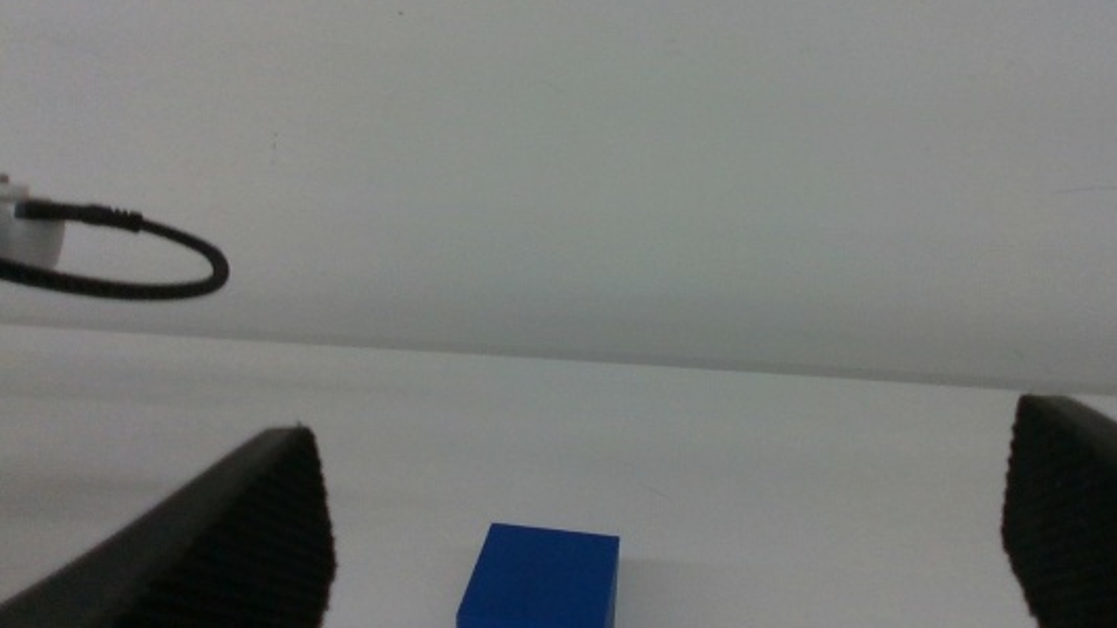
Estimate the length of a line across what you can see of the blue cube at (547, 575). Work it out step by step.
Actual size ≈ 5.6 cm
Opposite edges: (471, 575), (616, 575)
Apparent size = 616 − 471 = 145 px
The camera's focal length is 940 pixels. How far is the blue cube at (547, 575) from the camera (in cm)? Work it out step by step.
Distance = focal length × actual size ÷ apparent size = 940 × 5.6 ÷ 145 = 36.3 cm
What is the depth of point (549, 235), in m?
0.630
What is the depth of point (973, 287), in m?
0.642
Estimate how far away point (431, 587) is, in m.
0.405
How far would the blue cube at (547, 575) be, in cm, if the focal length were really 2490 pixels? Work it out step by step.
Distance = focal length × actual size ÷ apparent size = 2490 × 5.6 ÷ 145 = 96.2 cm
